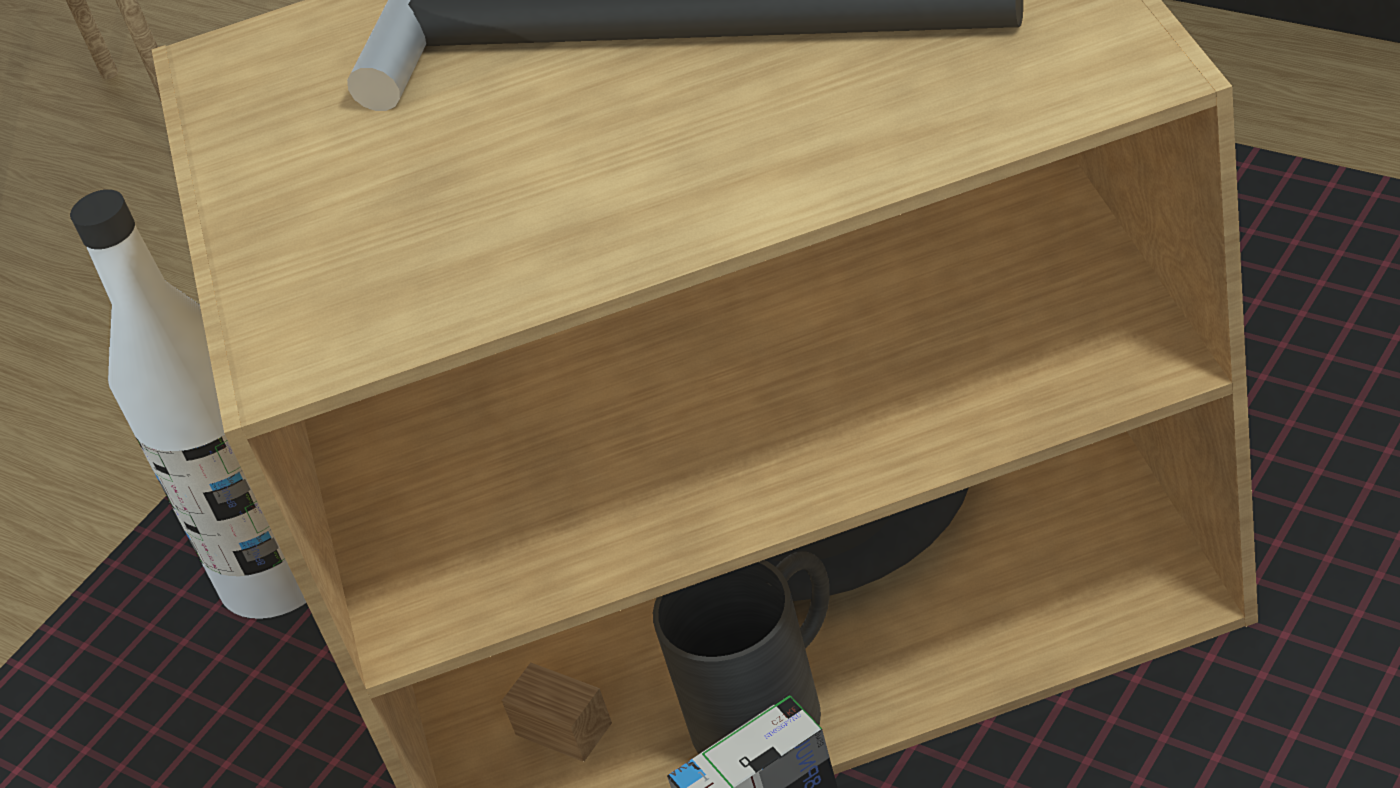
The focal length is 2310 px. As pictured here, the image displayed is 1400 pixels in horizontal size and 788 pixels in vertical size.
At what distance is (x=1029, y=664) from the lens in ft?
4.174

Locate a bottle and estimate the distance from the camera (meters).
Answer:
(181, 414), 1.302 meters

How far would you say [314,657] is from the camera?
1.392 meters

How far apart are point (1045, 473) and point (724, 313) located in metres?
0.242

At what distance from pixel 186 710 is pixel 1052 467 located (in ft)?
1.762

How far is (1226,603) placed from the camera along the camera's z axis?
1275mm

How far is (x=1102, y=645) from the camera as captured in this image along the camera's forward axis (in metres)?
1.271

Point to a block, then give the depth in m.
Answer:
(557, 711), 1.273 m

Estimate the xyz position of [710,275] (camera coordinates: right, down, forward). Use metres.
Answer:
(0.005, -0.052, 1.006)

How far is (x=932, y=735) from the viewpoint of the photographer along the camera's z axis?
1.257m

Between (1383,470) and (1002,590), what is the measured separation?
233 mm

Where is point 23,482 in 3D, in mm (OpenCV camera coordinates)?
(-883, 115, 3013)

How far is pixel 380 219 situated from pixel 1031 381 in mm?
340

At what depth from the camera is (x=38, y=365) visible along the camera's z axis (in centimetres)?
318.1

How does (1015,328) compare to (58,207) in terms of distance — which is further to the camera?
(58,207)

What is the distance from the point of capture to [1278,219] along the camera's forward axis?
4.916 ft

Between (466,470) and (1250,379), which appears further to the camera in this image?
(1250,379)

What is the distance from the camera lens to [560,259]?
3.365 feet

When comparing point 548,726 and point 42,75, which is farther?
point 42,75
